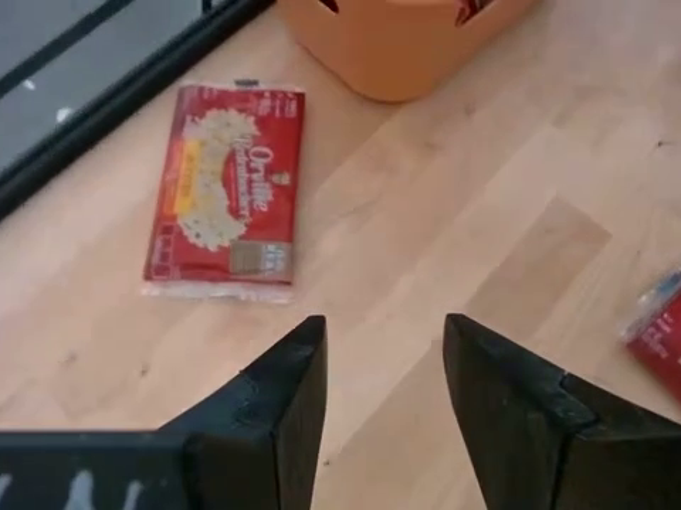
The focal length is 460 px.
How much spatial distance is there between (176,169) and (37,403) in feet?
0.609

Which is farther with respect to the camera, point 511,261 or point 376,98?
point 376,98

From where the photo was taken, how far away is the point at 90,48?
1.468 meters

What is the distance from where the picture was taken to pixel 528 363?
3.06 inches

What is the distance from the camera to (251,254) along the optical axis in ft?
1.060

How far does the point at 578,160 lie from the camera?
1.167ft

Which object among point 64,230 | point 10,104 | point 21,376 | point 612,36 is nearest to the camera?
point 21,376

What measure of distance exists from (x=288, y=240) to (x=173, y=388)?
12.6 cm

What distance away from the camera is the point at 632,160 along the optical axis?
0.355m

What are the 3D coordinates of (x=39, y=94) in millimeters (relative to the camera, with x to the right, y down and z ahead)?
(-929, -496, 1414)

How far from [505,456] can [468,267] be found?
0.265 metres

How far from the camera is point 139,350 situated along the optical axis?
1.030ft

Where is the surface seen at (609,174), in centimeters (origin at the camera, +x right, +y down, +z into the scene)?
(20.7, -6.2, 35.1)

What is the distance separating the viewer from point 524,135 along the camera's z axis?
0.364m

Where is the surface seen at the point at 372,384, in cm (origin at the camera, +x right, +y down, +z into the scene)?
(2.1, 8.6, 30.3)

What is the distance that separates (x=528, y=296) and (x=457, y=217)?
0.076 m

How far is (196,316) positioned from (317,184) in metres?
0.131

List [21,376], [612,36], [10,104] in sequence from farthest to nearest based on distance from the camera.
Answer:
[10,104]
[612,36]
[21,376]

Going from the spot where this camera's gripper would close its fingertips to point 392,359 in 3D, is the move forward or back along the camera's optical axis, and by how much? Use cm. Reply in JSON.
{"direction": "forward", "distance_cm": 19.9}

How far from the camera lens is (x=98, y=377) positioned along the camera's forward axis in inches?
12.13

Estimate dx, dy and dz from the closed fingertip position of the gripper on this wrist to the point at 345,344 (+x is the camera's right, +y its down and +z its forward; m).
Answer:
(-0.008, 0.041, 0.203)

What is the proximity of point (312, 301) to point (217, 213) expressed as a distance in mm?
93

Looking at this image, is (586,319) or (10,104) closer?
(586,319)

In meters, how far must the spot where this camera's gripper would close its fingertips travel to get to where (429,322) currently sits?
0.214

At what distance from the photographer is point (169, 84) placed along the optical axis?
384 millimetres

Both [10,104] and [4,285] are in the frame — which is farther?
[10,104]

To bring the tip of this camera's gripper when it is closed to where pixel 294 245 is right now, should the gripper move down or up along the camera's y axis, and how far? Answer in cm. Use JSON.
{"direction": "up", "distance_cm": 2.7}
